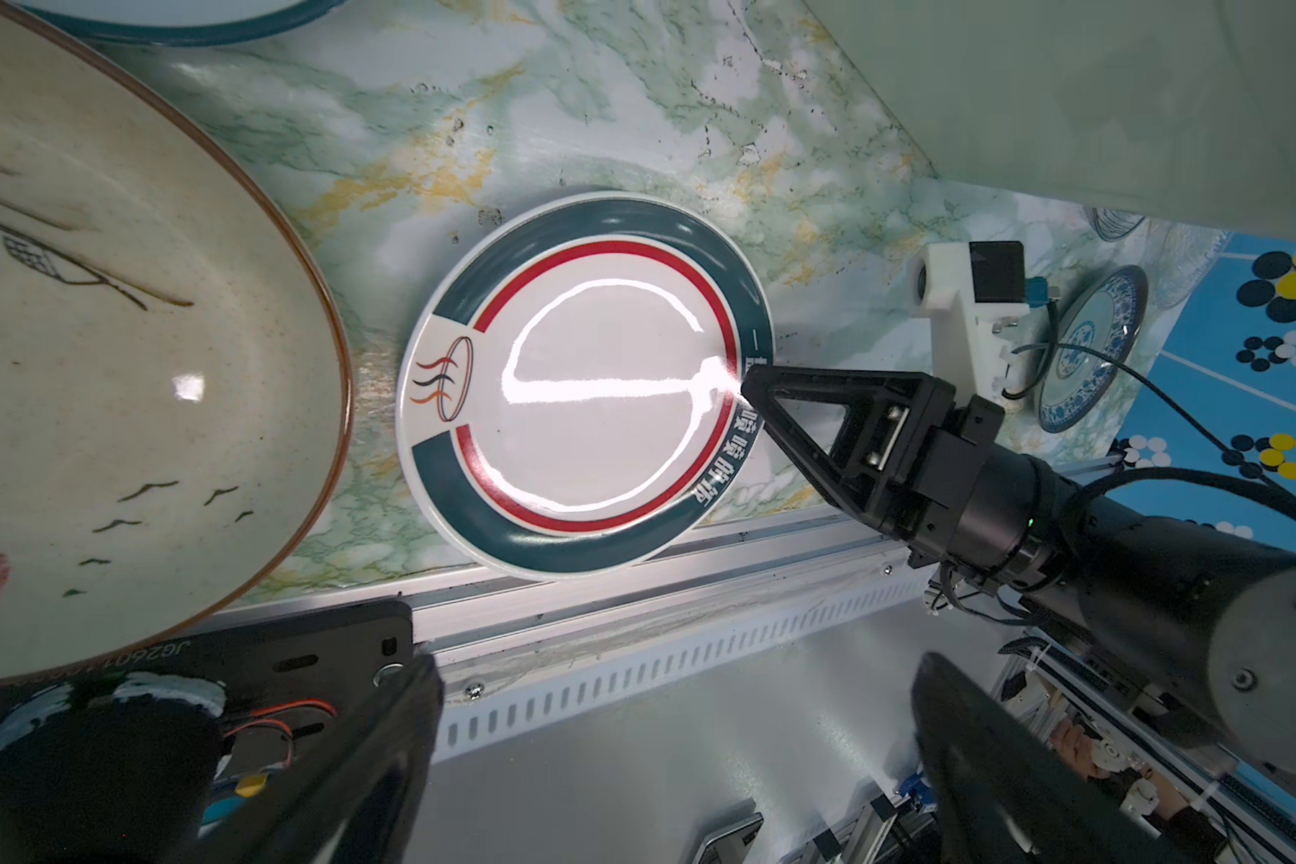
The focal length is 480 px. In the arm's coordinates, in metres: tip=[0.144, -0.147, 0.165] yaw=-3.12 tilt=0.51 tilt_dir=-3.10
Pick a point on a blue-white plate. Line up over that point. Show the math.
Blue-white plate: at (579, 427)
Where the gripper would land: (497, 385)
Offset right in the picture ≈ 0.035 m
Offset up in the picture ≈ -0.029 m
Picture right, in the arm's axes = (cos(yaw), sin(yaw)) = (cos(-3.12), sin(-3.12)) = (-1.000, -0.022)
Picture up, in the arm's axes = (-sin(yaw), cos(yaw)) = (0.022, -1.000)
Move = offset right × picture right + offset up × picture up = 0.035 × (-1.000, -0.022) + (-0.029) × (0.022, -1.000) = (-0.036, 0.028) m
Goal = tip + move = (0.144, -0.147) + (-0.036, 0.028) = (0.108, -0.119) m
Distance to move = √((-0.036)² + 0.028²) = 0.046 m
Lined up before the move (within 0.02 m)? 0.046 ≥ 0.02, so no
